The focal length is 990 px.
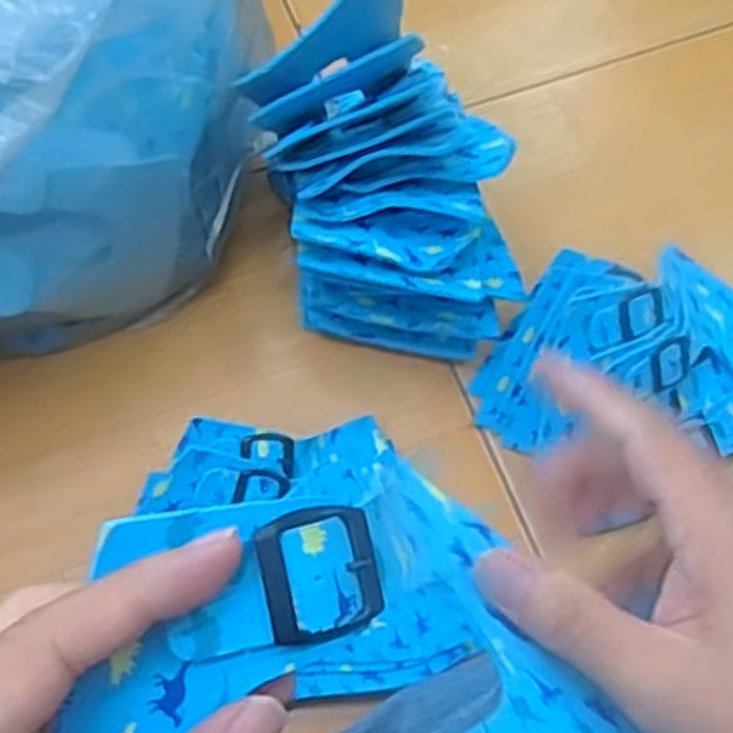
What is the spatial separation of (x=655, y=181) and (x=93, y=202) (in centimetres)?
42.3

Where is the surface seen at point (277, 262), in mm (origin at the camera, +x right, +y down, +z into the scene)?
(-63, -74, 702)

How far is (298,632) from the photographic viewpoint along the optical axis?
21.6 cm

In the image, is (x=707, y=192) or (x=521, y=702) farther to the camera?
(x=707, y=192)

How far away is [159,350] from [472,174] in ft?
0.81

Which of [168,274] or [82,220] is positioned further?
[168,274]

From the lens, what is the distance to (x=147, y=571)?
0.649 ft

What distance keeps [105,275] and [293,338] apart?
142mm

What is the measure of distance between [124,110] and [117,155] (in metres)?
0.04

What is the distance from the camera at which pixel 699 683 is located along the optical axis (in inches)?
9.96

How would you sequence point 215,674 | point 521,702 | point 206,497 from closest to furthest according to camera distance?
1. point 215,674
2. point 521,702
3. point 206,497

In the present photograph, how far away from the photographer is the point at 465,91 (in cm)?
78.9

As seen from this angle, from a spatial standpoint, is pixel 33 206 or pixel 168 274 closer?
pixel 33 206

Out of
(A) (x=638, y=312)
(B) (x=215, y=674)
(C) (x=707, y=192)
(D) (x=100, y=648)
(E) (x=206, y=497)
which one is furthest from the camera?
(C) (x=707, y=192)

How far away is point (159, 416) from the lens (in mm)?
658

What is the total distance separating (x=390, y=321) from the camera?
2.087 ft

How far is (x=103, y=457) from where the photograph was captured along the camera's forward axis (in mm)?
647

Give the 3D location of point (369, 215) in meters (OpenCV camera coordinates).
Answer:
(0.002, -0.089, 0.586)

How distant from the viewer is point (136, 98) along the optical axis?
58.5 centimetres

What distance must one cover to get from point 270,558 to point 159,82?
422mm

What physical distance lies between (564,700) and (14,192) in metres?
0.41

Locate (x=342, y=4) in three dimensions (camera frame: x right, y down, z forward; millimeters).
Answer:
(-13, -194, 539)

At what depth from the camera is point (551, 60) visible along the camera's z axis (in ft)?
2.60
